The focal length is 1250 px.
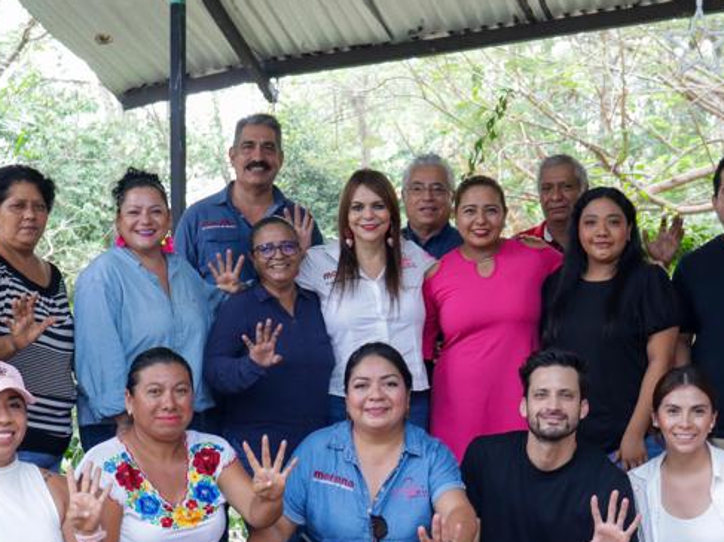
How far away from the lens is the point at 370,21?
226 inches

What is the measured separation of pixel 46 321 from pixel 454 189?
66.2 inches

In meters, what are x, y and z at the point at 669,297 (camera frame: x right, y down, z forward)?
(1.00, 0.09, 4.06)

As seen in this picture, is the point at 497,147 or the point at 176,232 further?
the point at 497,147

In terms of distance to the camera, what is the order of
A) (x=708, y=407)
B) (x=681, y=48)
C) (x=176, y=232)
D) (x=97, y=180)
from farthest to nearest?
(x=97, y=180) → (x=681, y=48) → (x=176, y=232) → (x=708, y=407)

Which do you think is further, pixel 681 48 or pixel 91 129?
pixel 91 129

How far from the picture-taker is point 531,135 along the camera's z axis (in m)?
9.69

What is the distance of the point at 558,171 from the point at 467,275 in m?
0.82

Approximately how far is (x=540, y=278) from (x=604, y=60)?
5.72 meters

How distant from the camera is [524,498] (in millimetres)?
3771

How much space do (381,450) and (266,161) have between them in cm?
130

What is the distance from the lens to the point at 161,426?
3.72m

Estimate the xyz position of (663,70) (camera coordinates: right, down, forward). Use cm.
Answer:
(222, -147, 925)

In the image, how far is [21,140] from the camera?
27.4 ft

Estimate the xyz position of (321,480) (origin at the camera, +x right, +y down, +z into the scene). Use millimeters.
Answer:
(-124, 648, 3847)

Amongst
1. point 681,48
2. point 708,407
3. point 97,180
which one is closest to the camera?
point 708,407

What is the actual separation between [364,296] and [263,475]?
881 millimetres

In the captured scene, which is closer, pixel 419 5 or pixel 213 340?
pixel 213 340

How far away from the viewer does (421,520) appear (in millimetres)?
3790

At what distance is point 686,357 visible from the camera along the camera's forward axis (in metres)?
4.19

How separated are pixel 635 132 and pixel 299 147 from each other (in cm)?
422

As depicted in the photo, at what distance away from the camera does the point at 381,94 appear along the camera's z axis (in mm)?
13078

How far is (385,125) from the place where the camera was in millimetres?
13457
